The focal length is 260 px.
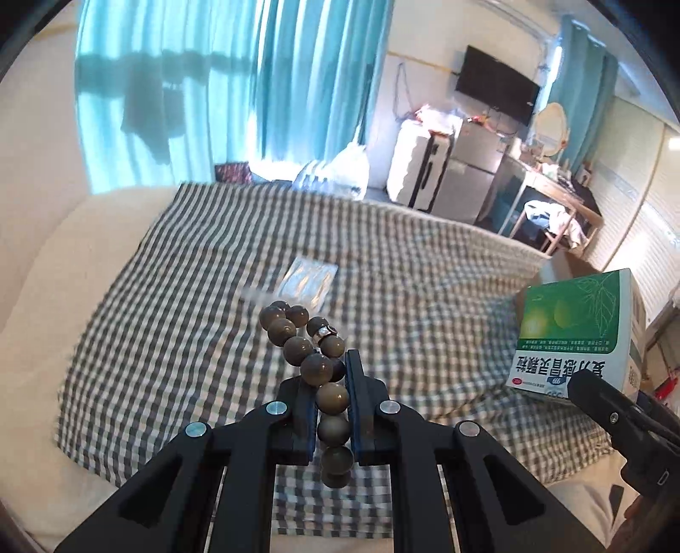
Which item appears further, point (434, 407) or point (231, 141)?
point (231, 141)

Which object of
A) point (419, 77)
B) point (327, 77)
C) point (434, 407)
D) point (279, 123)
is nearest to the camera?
point (434, 407)

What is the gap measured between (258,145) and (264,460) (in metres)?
2.29

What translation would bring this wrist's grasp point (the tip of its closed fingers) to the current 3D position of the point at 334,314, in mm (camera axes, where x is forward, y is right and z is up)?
(237, 6, 3)

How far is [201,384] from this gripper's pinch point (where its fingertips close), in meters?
0.22

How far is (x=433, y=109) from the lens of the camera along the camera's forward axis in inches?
53.95

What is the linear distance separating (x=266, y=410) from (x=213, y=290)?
1.083 ft

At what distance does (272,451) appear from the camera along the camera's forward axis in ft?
0.21

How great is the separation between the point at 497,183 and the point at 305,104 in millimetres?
1684

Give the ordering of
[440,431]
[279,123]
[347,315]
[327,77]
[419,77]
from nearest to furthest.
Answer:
[440,431], [347,315], [419,77], [327,77], [279,123]

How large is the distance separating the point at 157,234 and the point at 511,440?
2.202 feet

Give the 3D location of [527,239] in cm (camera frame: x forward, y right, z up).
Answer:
(170.8, 165.4, 43.8)

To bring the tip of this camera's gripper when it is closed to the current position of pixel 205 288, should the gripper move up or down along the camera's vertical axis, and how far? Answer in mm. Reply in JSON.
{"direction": "up", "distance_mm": 40}

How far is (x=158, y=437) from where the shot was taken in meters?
0.21

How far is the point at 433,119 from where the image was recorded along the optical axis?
1.35 meters

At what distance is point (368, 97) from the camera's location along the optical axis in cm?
155.4

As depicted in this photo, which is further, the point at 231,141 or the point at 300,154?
the point at 300,154

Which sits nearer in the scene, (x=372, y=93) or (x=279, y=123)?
(x=372, y=93)

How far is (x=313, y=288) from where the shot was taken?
38.8 cm

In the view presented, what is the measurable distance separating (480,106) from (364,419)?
2268mm

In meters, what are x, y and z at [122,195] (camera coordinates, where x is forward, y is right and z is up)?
(0.487, -0.537, 0.251)

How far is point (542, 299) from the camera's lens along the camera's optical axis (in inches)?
12.26

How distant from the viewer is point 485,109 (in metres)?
1.39

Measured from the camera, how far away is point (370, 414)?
74 mm

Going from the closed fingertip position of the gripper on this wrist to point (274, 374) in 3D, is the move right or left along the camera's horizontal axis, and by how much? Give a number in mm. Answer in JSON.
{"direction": "left", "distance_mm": 66}

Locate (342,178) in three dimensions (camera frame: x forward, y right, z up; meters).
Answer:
(1.530, 0.078, 0.705)

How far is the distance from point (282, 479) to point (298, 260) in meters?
0.32
